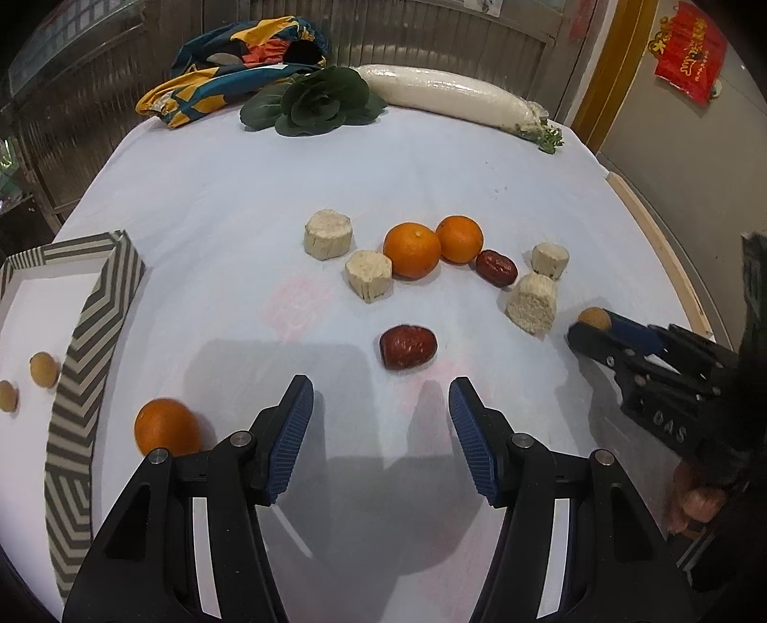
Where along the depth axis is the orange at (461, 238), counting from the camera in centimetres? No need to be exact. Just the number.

17

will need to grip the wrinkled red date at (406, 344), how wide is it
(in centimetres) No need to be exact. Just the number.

3

